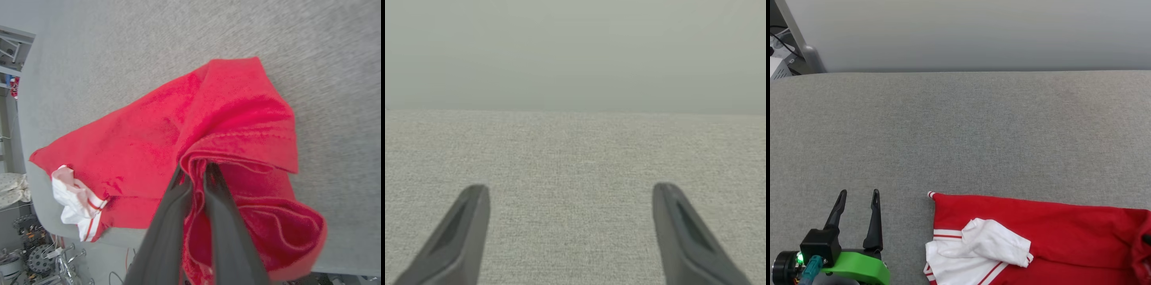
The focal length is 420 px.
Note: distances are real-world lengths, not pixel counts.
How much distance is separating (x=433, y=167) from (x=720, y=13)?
480 millimetres

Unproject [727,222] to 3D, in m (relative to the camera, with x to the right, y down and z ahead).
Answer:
(0.107, 0.057, 0.294)

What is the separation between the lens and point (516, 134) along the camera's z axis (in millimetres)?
401

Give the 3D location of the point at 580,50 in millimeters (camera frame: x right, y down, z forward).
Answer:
(7, -145, 658)

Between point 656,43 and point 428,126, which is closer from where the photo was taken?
point 428,126

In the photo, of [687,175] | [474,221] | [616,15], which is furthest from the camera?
[616,15]

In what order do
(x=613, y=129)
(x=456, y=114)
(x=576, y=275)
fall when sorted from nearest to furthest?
(x=576, y=275)
(x=613, y=129)
(x=456, y=114)

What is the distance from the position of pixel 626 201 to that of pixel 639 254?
0.053 metres

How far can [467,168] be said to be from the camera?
0.343m

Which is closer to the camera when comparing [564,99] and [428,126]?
[428,126]

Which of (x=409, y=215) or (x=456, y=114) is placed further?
(x=456, y=114)

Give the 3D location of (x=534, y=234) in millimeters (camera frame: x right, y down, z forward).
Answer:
(-28, 63, 277)

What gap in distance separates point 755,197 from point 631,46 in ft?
1.268

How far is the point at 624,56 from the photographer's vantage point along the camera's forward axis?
26.07 inches

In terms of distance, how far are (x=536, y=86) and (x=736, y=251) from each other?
48.5 cm

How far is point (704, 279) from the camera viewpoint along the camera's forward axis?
0.251 feet

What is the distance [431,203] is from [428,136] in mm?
114

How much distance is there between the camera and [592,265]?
256 millimetres

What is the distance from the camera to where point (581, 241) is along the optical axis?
0.273m

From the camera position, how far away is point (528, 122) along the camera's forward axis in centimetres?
43.2

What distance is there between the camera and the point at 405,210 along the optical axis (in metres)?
0.294

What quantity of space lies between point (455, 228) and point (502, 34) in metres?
0.597

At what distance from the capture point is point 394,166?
1.132ft
